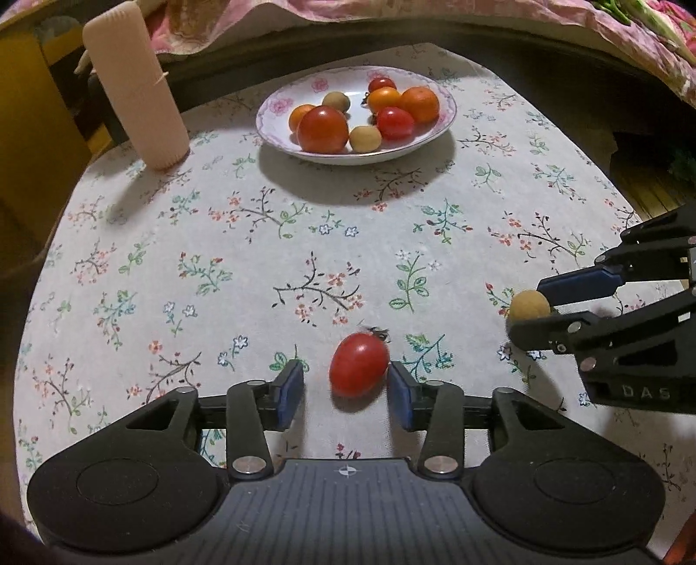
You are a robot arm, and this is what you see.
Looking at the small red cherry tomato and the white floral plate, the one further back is the white floral plate.
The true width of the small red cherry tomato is 3 centimetres.
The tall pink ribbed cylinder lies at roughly 20 centimetres from the camera.
